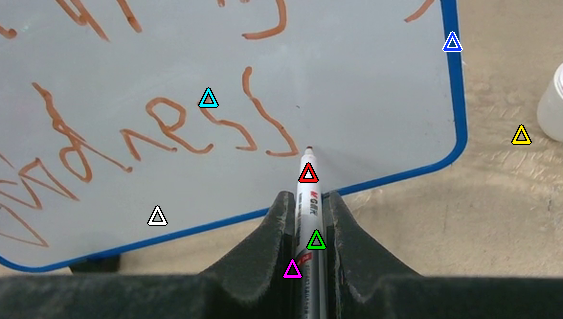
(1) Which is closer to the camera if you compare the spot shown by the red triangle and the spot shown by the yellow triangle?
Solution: spot shown by the red triangle
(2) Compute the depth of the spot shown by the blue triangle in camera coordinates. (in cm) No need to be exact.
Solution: 17
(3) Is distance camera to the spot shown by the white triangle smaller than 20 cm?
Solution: no
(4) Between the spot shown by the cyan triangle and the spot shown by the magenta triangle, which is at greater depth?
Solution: spot shown by the cyan triangle
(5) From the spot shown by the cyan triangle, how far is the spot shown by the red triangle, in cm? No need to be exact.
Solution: 6
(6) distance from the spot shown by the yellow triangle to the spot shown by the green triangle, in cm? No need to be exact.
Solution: 18
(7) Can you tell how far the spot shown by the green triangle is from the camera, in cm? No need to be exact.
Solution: 12
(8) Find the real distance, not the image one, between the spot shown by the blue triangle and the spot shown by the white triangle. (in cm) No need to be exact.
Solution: 19
